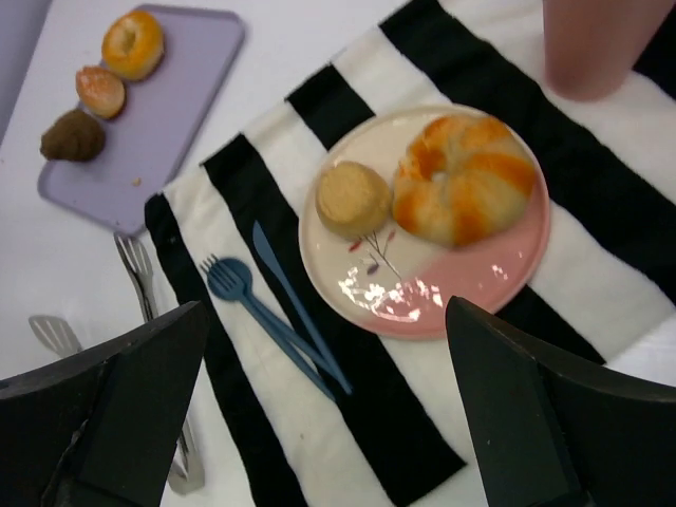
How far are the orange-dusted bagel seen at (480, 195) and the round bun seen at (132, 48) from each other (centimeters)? 48.1
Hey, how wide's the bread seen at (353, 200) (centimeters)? 6.4
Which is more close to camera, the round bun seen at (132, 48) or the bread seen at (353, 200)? bread
